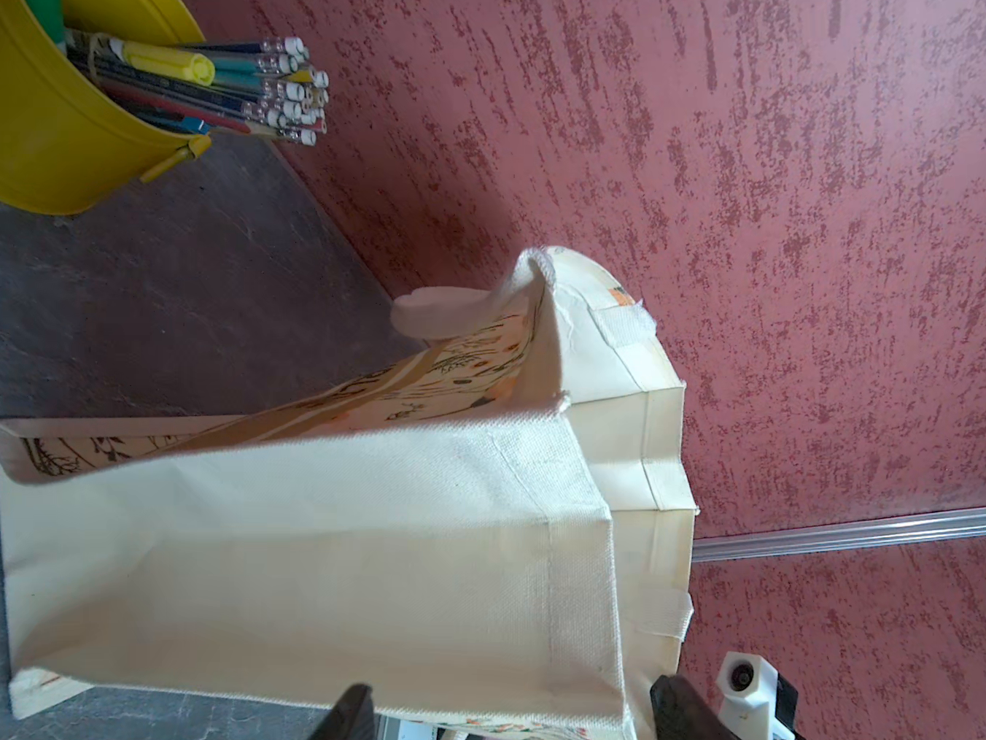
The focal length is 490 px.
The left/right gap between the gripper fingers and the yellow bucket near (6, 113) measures 243 mm to the left.
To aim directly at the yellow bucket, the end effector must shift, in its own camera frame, up.
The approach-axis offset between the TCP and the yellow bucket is 208 mm.
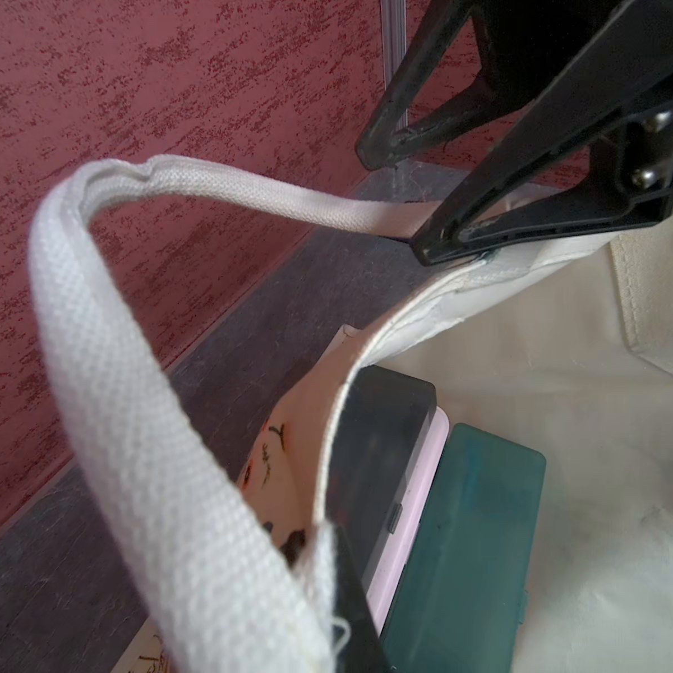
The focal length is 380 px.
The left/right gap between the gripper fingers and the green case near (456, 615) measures 88 mm to the right.
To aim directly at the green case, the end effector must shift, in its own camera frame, down.
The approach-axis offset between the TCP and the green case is 74 mm.
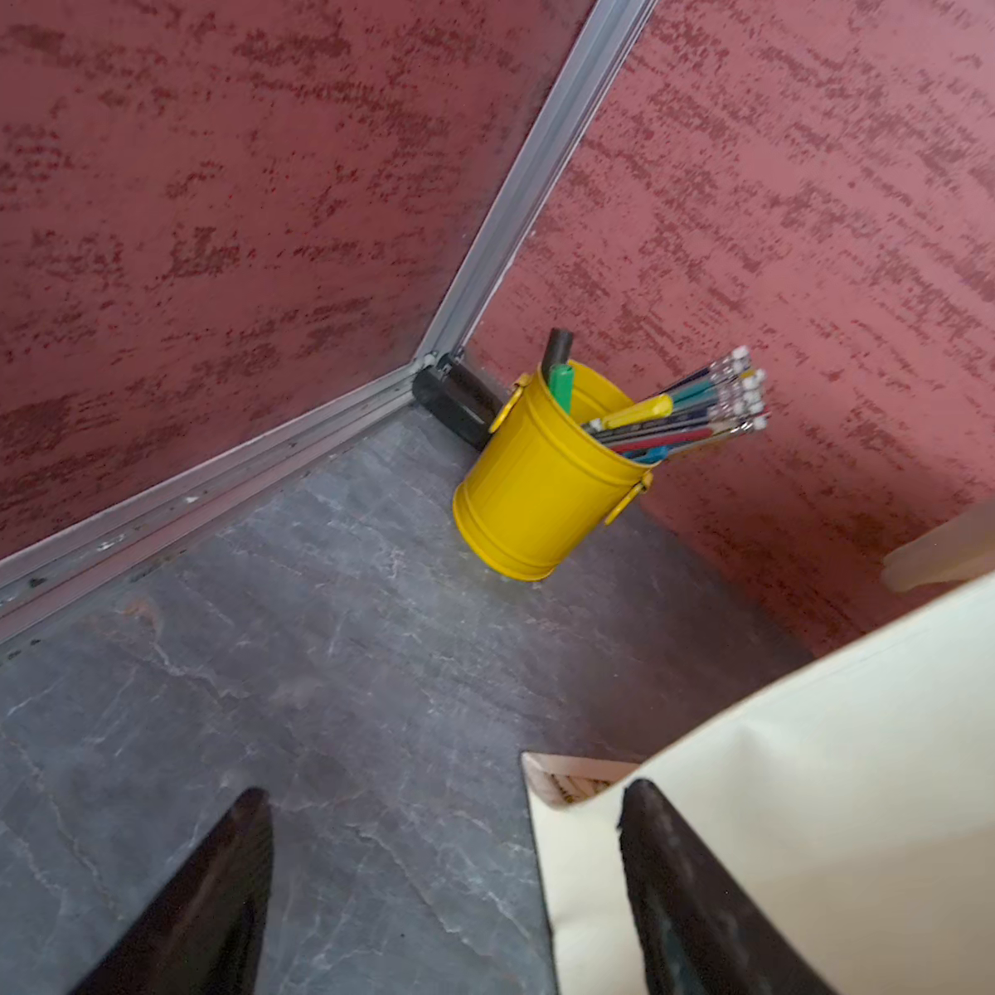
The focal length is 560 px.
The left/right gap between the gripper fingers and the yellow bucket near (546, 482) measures 59 mm to the right.
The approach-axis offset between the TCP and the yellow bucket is 247 mm.
